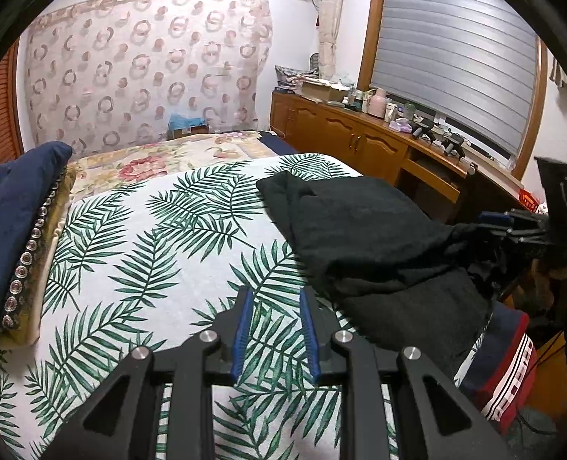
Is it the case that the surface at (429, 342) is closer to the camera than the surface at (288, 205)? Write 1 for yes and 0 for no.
1
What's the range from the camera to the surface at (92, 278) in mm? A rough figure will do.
172 mm
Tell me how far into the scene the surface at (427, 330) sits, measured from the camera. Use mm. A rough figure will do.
164 mm
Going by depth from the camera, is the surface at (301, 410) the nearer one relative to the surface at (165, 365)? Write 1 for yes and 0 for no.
0
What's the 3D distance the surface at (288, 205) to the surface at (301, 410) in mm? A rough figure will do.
236 mm
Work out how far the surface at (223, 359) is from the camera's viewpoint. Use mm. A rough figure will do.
68 mm
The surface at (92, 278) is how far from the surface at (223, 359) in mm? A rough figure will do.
207 mm
